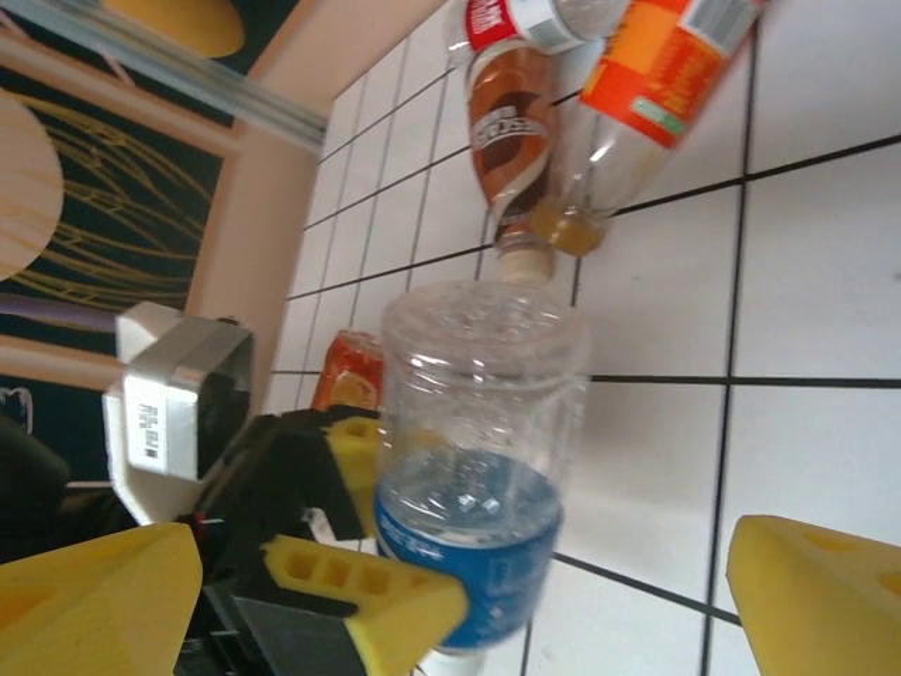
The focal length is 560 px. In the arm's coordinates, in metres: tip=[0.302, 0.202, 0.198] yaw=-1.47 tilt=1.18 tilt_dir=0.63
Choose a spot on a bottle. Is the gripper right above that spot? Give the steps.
Bottle: pixel (479, 424)
Where the gripper would land: (868, 581)
Error right in the image ≈ -0.043 m
Error up in the image ≈ 0.043 m
Image right, in the arm's axes = (cos(yaw), sin(yaw)) = (cos(-1.47), sin(-1.47)) = (0.101, -0.995)
Image up, in the arm's axes = (-sin(yaw), cos(yaw)) = (0.995, 0.101)
Move = error right * image right + error up * image up = -0.043 * (0.101, -0.995) + 0.043 * (0.995, 0.101) = (0.038, 0.047) m
Goal = tip + move = (0.302, 0.202) + (0.038, 0.047) = (0.340, 0.249) m
Distance to move = sqrt(0.038^2 + 0.047^2) = 0.060 m
Lined up (within 0.02 m)? 0.060 >= 0.02, so no
